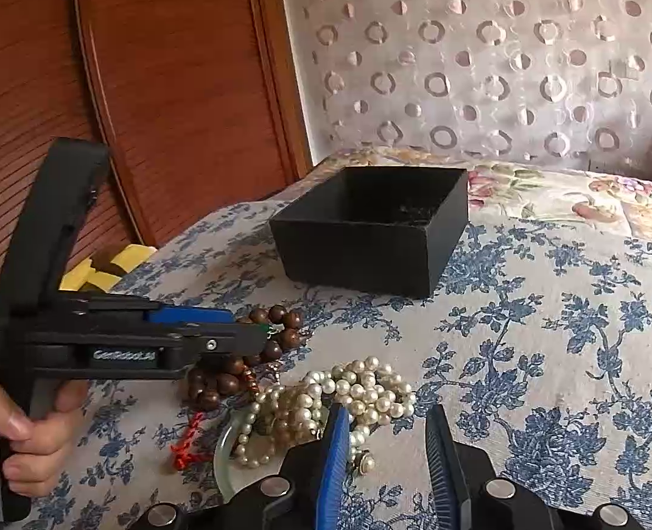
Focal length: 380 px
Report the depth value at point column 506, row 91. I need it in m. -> 1.716 m.
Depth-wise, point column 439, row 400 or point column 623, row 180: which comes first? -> Point column 439, row 400.
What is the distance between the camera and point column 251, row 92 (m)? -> 1.278 m.
